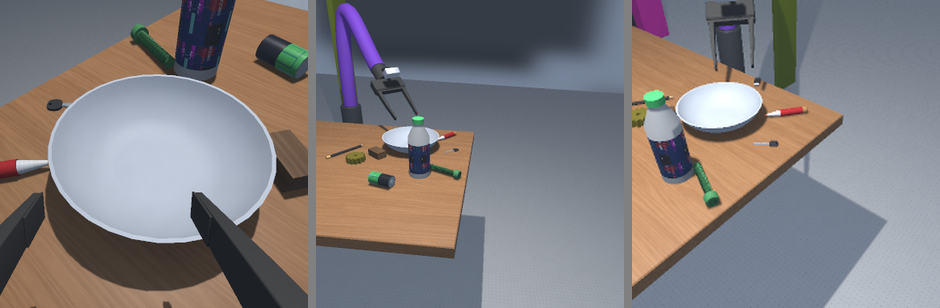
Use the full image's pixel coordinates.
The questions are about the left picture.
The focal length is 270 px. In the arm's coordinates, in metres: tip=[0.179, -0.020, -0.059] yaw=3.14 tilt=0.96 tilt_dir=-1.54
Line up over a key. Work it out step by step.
Key: at (56, 104)
Going straight down, the gripper lands at: (120, 233)
Offset right in the image ≈ -0.077 m
Offset up in the image ≈ 0.186 m
Image right, in the arm's axes = (cos(yaw), sin(yaw)) = (cos(3.14), sin(3.14)) = (-1.000, 0.002)
Image up, in the arm's axes = (-sin(yaw), cos(yaw)) = (-0.002, -1.000)
Move = offset right × image right + offset up × image up = -0.077 × (-1.000, 0.002) + 0.186 × (-0.002, -1.000) = (0.077, -0.186) m
New position = tip + move = (0.179, -0.020) + (0.077, -0.186) = (0.256, -0.206) m
Length of the move = √(0.077² + (-0.186)²) = 0.201 m
Lined up to begin with (within 0.02 m)? 0.201 ≥ 0.02, so no
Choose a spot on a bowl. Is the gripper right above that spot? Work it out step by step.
Bowl: at (160, 156)
Going straight down, the gripper lands at: (120, 233)
Offset right in the image ≈ 0.039 m
Offset up in the image ≈ 0.097 m
Image right, in the arm's axes = (cos(yaw), sin(yaw)) = (cos(3.14), sin(3.14)) = (-1.000, 0.002)
Image up, in the arm's axes = (-sin(yaw), cos(yaw)) = (-0.002, -1.000)
Move = offset right × image right + offset up × image up = 0.039 × (-1.000, 0.002) + 0.097 × (-0.002, -1.000) = (-0.039, -0.097) m
New position = tip + move = (0.179, -0.020) + (-0.039, -0.097) = (0.140, -0.117) m
Length of the move = √((-0.039)² + (-0.097)²) = 0.105 m
Lined up (within 0.02 m)? 0.105 ≥ 0.02, so no
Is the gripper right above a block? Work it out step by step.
Block: at (294, 163)
Going straight down, the gripper lands at: (120, 233)
Offset right in the image ≈ 0.150 m
Offset up in the image ≈ 0.069 m
Image right, in the arm's axes = (cos(yaw), sin(yaw)) = (cos(3.14), sin(3.14)) = (-1.000, 0.002)
Image up, in the arm's axes = (-sin(yaw), cos(yaw)) = (-0.002, -1.000)
Move = offset right × image right + offset up × image up = 0.150 × (-1.000, 0.002) + 0.069 × (-0.002, -1.000) = (-0.150, -0.069) m
New position = tip + move = (0.179, -0.020) + (-0.150, -0.069) = (0.029, -0.089) m
Length of the move = √((-0.150)² + (-0.069)²) = 0.165 m
Lined up (within 0.02 m)? 0.165 ≥ 0.02, so no
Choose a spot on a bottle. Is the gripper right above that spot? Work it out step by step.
Bottle: at (205, 19)
Going straight down, the gripper lands at: (120, 233)
Offset right in the image ≈ 0.096 m
Offset up in the image ≈ 0.228 m
Image right, in the arm's axes = (cos(yaw), sin(yaw)) = (cos(3.14), sin(3.14)) = (-1.000, 0.002)
Image up, in the arm's axes = (-sin(yaw), cos(yaw)) = (-0.002, -1.000)
Move = offset right × image right + offset up × image up = 0.096 × (-1.000, 0.002) + 0.228 × (-0.002, -1.000) = (-0.096, -0.228) m
New position = tip + move = (0.179, -0.020) + (-0.096, -0.228) = (0.083, -0.248) m
Length of the move = √((-0.096)² + (-0.228)²) = 0.247 m
Lined up (within 0.02 m)? 0.247 ≥ 0.02, so no
